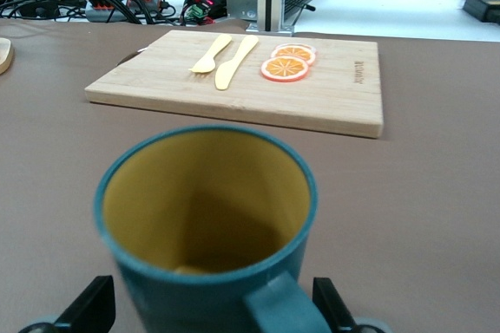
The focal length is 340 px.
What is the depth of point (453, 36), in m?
0.559
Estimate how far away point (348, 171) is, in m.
0.280
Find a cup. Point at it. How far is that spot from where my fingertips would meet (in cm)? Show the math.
Where the fingertips would meet: pixel (213, 296), depth: about 16.4 cm
Cup: pixel (206, 209), depth: about 18.5 cm
Ahead = object depth - fingertip depth = 18.5 - 16.4 = 2.1 cm
Right of the fingertips: about -0.5 cm
Down from the fingertips: about -4.0 cm
Straight-line distance = sqrt(ahead^2 + right^2 + down^2) = sqrt(2.1^2 + (-0.5)^2 + (-4.0)^2) = 4.5 cm
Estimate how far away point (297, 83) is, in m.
0.381
